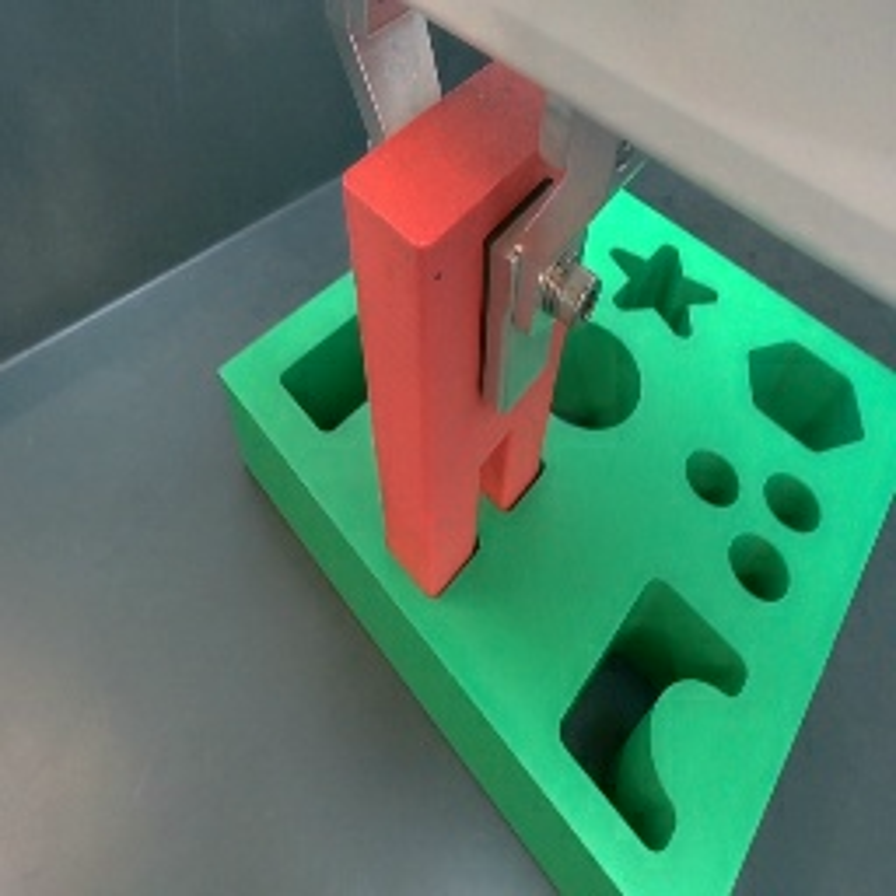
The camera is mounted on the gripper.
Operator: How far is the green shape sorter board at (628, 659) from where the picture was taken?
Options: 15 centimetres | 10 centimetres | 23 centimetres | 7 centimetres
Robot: 23 centimetres
